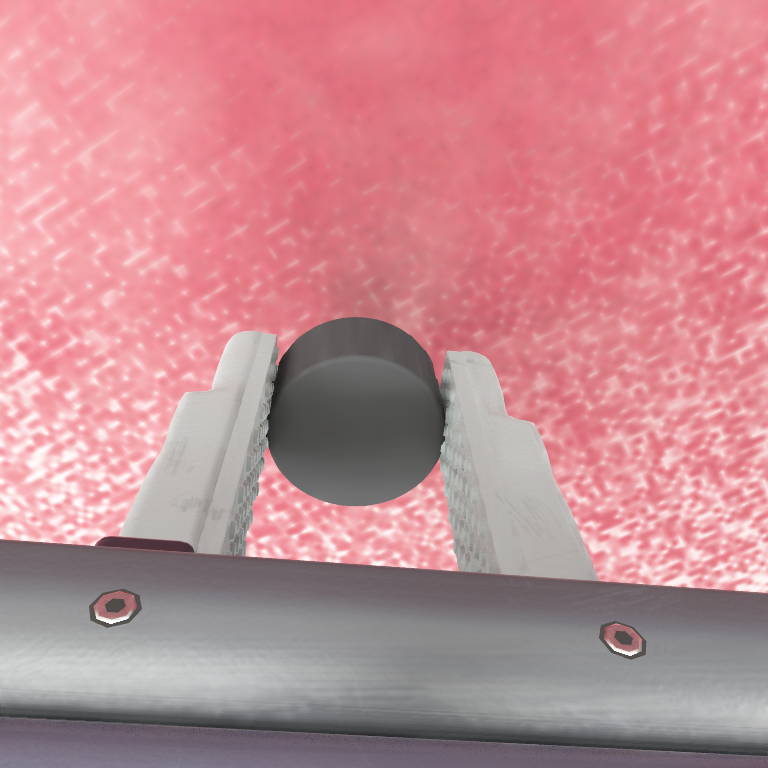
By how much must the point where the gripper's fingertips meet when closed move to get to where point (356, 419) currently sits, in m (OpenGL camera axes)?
(0.000, -0.008, 0.017)

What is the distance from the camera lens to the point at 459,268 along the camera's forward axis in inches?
8.00

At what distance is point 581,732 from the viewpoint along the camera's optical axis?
6.2cm

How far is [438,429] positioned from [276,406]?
3.4cm

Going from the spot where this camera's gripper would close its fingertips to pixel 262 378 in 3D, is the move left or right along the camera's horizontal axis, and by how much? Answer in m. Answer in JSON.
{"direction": "left", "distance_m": 0.018}

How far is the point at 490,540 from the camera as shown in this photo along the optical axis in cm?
10.5

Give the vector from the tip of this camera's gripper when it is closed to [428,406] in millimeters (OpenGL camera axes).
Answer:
(15, -6, 17)

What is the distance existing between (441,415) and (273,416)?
3.5 centimetres

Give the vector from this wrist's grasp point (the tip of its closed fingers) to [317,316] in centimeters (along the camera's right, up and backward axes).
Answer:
(-1.4, 1.9, -4.6)

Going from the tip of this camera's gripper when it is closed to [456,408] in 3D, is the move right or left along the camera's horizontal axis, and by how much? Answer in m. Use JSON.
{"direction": "right", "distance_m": 0.020}

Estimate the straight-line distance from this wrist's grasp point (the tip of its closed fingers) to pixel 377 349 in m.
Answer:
0.021

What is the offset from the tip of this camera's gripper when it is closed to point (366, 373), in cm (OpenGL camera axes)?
(0.2, 0.1, 2.2)

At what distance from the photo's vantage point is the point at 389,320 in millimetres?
211

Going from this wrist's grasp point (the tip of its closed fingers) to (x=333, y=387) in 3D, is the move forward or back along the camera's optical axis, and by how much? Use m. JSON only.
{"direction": "back", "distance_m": 0.021}

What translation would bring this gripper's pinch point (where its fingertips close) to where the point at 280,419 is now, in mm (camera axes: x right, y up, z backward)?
(-16, -8, 17)

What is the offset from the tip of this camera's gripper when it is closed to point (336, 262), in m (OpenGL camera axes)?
(-0.008, 0.034, -0.038)

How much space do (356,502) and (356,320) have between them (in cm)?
4.0

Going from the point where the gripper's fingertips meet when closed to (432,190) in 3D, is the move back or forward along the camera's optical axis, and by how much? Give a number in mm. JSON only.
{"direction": "forward", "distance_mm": 28}

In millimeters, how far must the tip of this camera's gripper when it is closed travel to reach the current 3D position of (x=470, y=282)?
59

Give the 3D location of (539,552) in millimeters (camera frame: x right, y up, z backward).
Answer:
(22, -24, -101)
